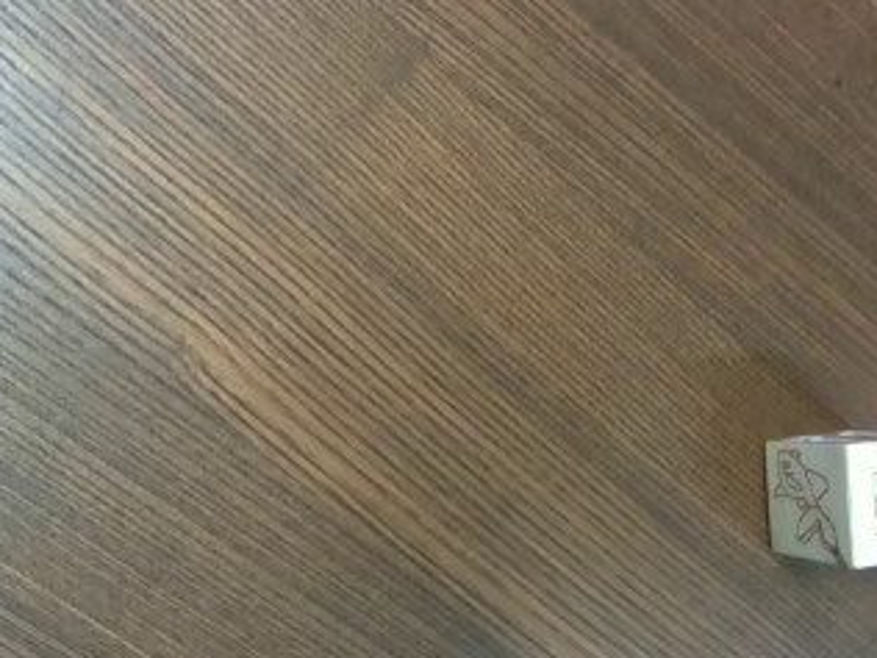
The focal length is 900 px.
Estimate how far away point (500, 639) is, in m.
0.227
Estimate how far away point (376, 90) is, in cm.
21.9
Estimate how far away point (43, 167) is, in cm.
20.4
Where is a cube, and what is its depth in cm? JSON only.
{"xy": [861, 503], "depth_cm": 21.3}
